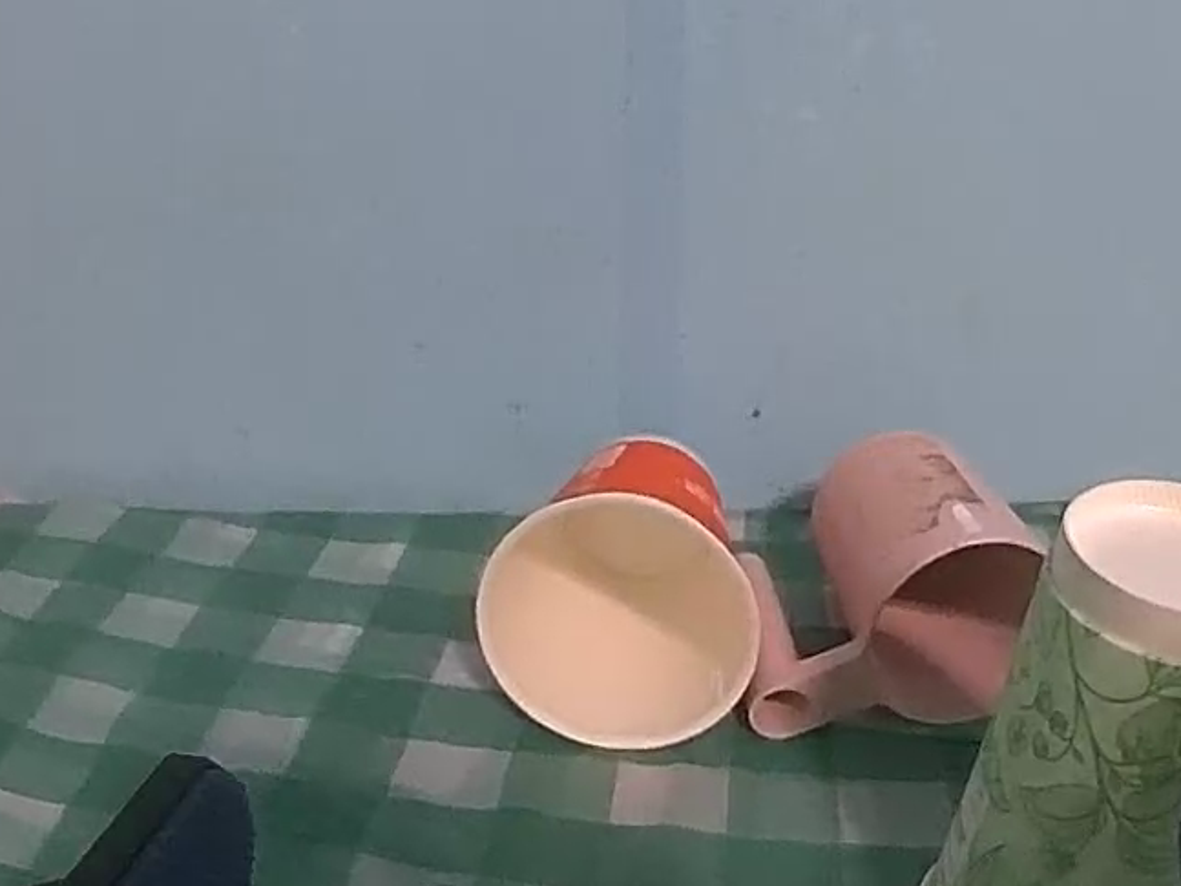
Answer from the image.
On a mirror-reversed display of this view, which side of the orange paper cup at <610, 609> would the pink mug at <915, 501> show up on, left or right?
left
Would a gripper entering from the right border of the photo reach the green patterned paper cup at <1169, 609> sooner than one entering from the left border?
yes
Scanning the photo from its right edge to its left, does the centre come after or before the green patterned paper cup at <1169, 609>?
after
Would shifting the orange paper cup at <610, 609> to the left, in the camera's view, reduce its clearance from the pink mug?
no
Imagine walking toward the camera from a point far beyond both objects along its line of sight. Which would you reach second, the pink mug or the green patterned paper cup at <1169, 609>?
the green patterned paper cup
To get the pink mug sharp after focusing on the green patterned paper cup at <1169, 609>, would the focus have to move farther out?
yes
